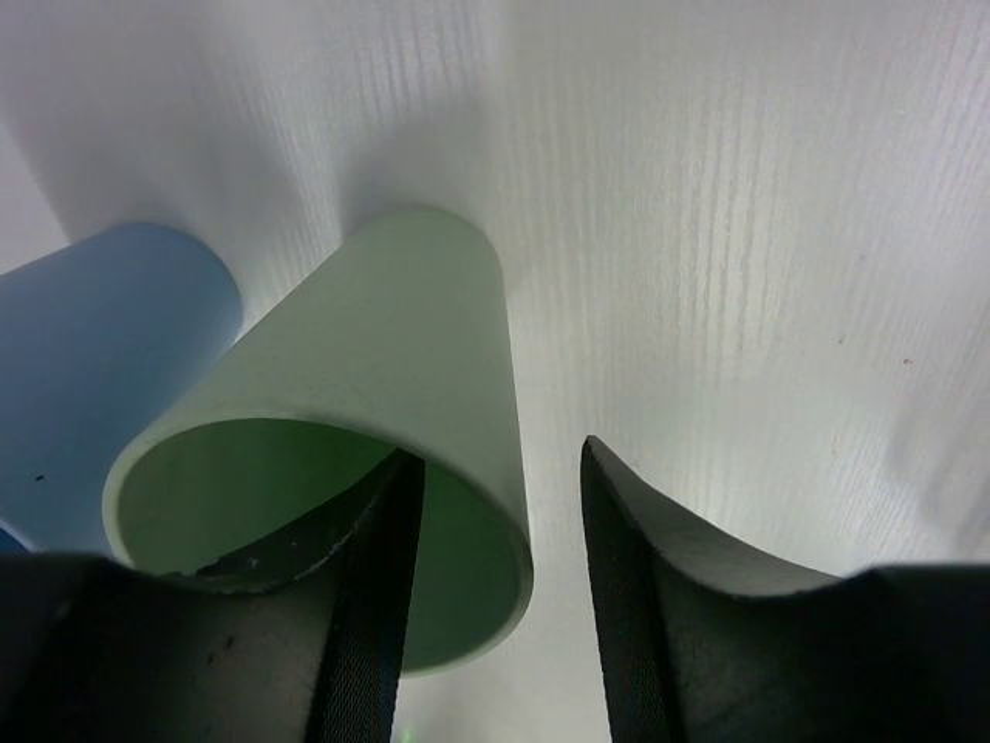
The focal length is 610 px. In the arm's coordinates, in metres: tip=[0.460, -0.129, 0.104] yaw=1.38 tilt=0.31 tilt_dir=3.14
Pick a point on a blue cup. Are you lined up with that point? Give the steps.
Blue cup: pixel (115, 324)
Where the gripper would land: (514, 290)
Offset right in the image ≈ -0.109 m
Offset up in the image ≈ 0.018 m, ignoring height (the point only appears below the landing spot because of the viewpoint)
Image right, in the arm's axes = (cos(yaw), sin(yaw)) = (cos(1.38), sin(1.38)) = (0.190, 0.982)
Image up, in the arm's axes = (-sin(yaw), cos(yaw)) = (-0.982, 0.190)
Move = offset right * image right + offset up * image up = -0.109 * (0.190, 0.982) + 0.018 * (-0.982, 0.190) = (-0.038, -0.104) m
Target = tip + move = (0.460, -0.129) + (-0.038, -0.104) = (0.422, -0.233) m
Length of the move = sqrt((-0.038)^2 + (-0.104)^2) = 0.111 m
Lined up (within 0.02 m)? 0.111 >= 0.02, so no
